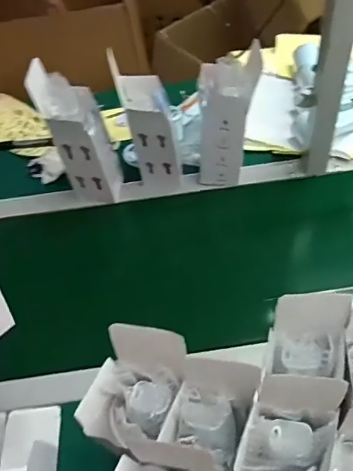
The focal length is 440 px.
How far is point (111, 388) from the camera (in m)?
0.377
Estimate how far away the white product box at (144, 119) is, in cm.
73.0
